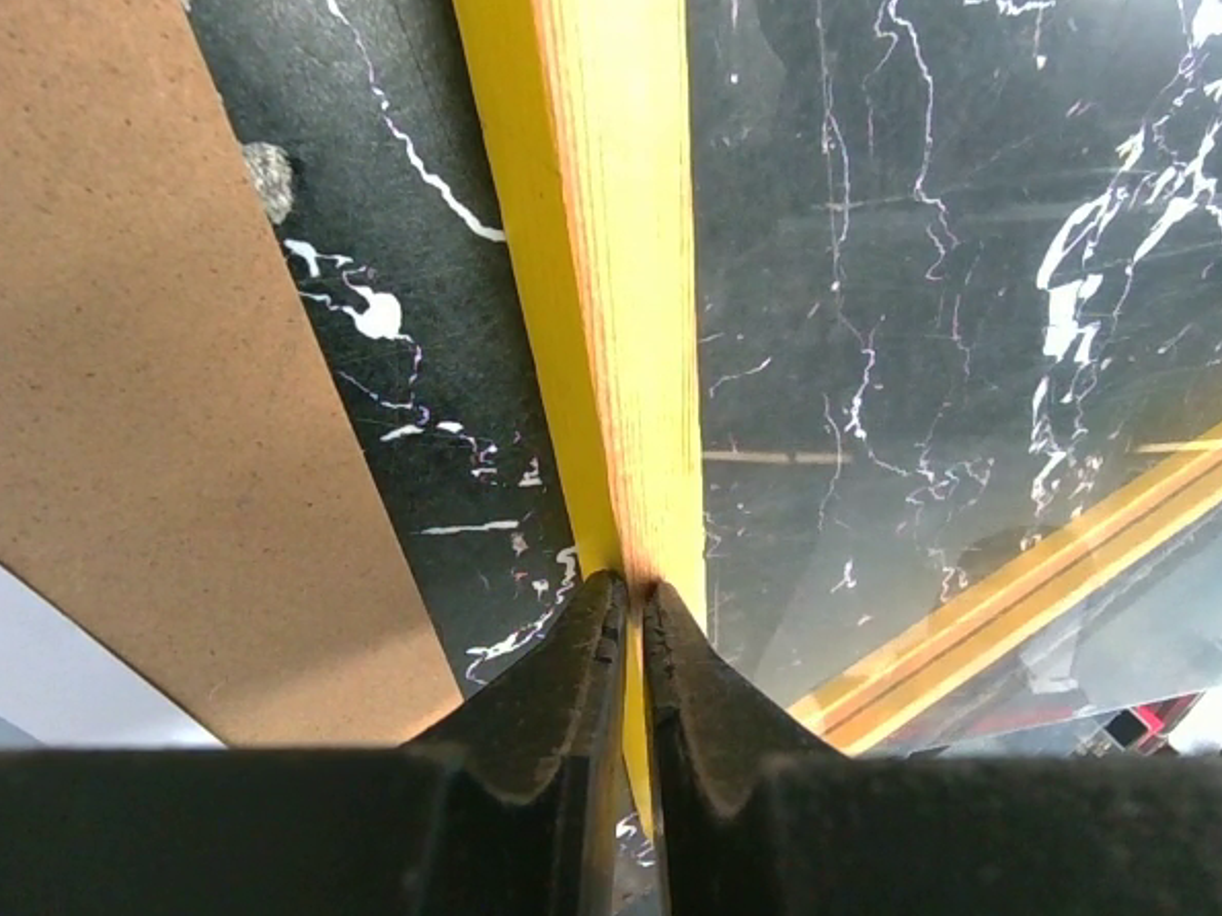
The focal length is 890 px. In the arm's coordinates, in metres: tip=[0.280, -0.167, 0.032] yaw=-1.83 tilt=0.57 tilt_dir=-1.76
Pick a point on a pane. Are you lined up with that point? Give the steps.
Pane: pixel (1056, 198)
Going straight down, the gripper lands at: (582, 527)
Error right in the picture ≈ 0.107 m
Error up in the picture ≈ 0.033 m
Picture right, in the arm's axes = (cos(yaw), sin(yaw)) = (cos(-1.83), sin(-1.83)) = (-0.256, -0.967)
Picture up, in the arm's axes = (-sin(yaw), cos(yaw)) = (0.967, -0.256)
Move = error right · picture right + error up · picture up = 0.107 · (-0.256, -0.967) + 0.033 · (0.967, -0.256) = (0.005, -0.112) m
Goal = tip + move = (0.280, -0.167) + (0.005, -0.112) = (0.285, -0.279) m
Distance to move = √(0.005² + (-0.112)²) = 0.112 m
Lined up (within 0.02 m)? 0.112 ≥ 0.02, so no
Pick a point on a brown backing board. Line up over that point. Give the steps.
Brown backing board: pixel (60, 362)
Going straight down, the gripper lands at: (582, 527)
Error right in the picture ≈ -0.057 m
Error up in the picture ≈ 0.068 m
Picture right, in the arm's axes = (cos(yaw), sin(yaw)) = (cos(-1.83), sin(-1.83)) = (-0.256, -0.967)
Picture up, in the arm's axes = (-sin(yaw), cos(yaw)) = (0.967, -0.256)
Move = error right · picture right + error up · picture up = -0.057 · (-0.256, -0.967) + 0.068 · (0.967, -0.256) = (0.080, 0.038) m
Goal = tip + move = (0.280, -0.167) + (0.080, 0.038) = (0.360, -0.129) m
Distance to move = √(0.080² + 0.038²) = 0.089 m
Lined up before moving (within 0.02 m)? 0.089 ≥ 0.02, so no
